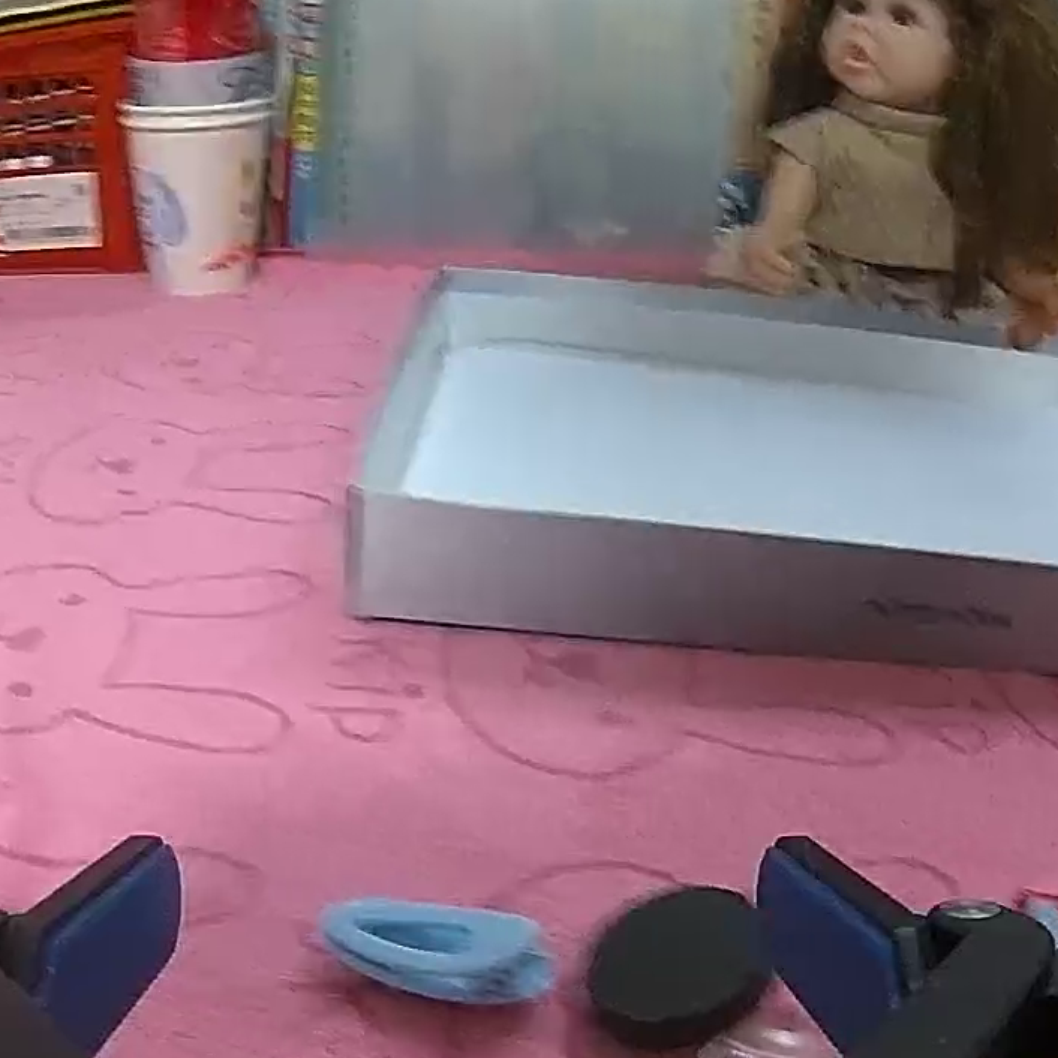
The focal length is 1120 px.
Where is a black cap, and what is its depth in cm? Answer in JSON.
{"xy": [679, 973], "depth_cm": 17.6}
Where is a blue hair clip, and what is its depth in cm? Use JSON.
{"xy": [438, 952], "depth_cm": 18.6}
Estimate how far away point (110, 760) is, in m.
0.235
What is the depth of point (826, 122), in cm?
49.6
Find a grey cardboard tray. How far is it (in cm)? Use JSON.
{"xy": [588, 459], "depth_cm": 37.7}
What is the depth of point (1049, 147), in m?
0.451
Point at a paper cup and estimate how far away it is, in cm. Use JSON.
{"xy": [197, 161], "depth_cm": 50.5}
